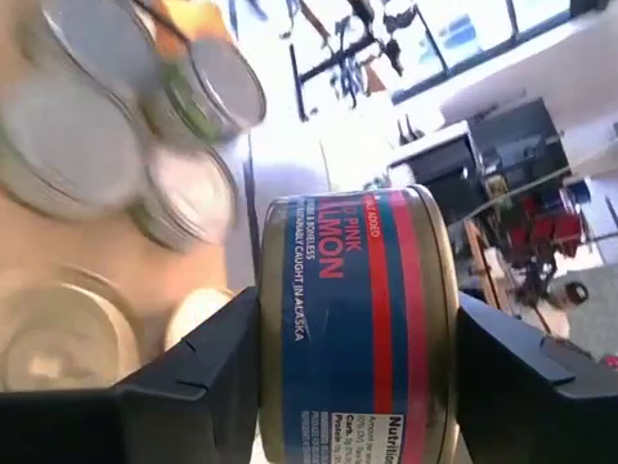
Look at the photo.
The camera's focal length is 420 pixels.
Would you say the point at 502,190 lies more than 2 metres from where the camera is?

Yes.

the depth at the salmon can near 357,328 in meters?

0.09

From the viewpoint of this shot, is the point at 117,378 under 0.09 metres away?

No.

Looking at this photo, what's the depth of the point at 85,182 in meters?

0.23

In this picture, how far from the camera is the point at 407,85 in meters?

4.74

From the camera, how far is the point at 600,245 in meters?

4.28

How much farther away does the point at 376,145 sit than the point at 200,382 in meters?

4.37

